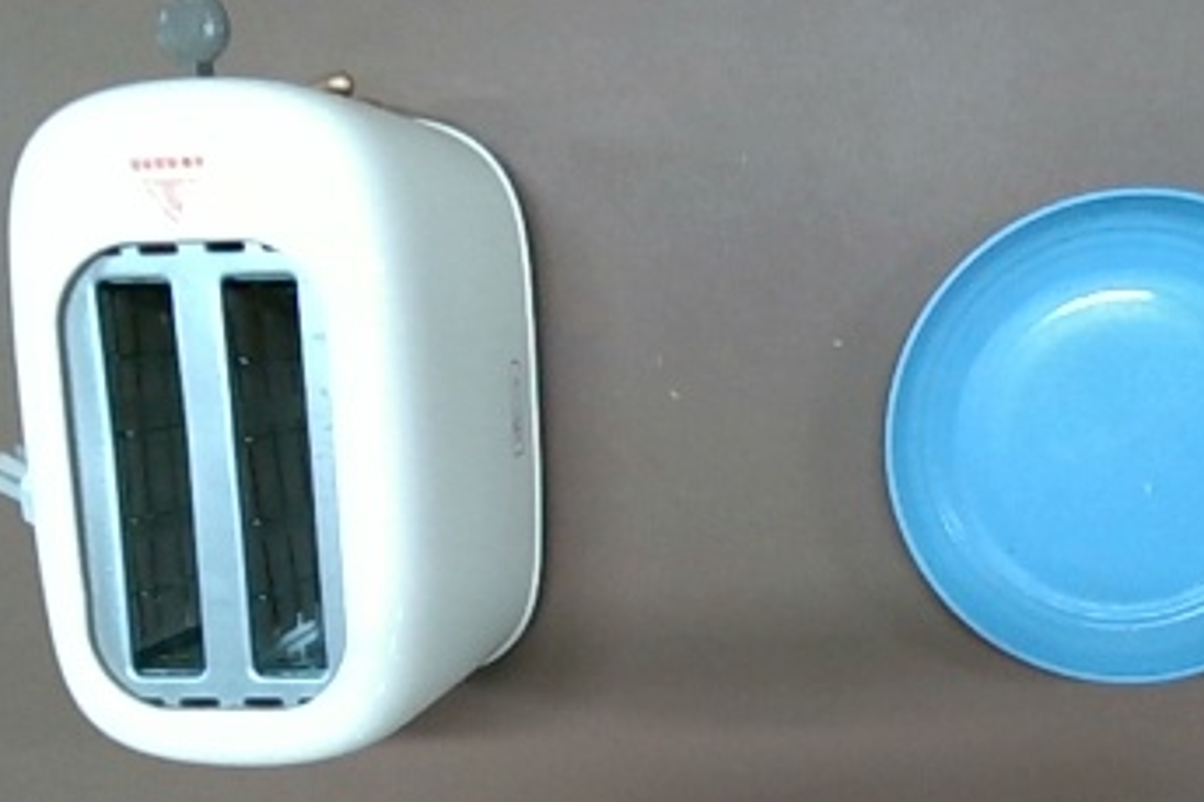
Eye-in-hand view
Turning the image 90 degrees clockwise, in which half would the blue plate at <1139, 390> land, top or bottom?

Bottom

If air were blown at the white toaster from the outside inward toward the photo's middle, which way would the white toaster be pushed, left or right?

Right

